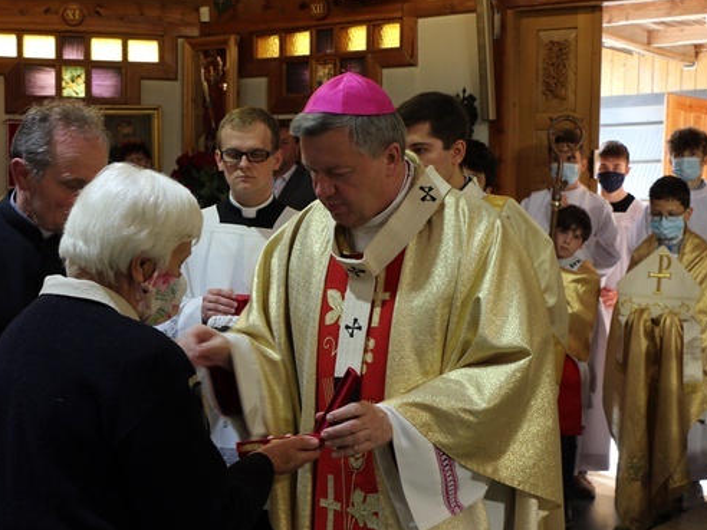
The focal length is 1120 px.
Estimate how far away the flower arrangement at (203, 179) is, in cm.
535.5
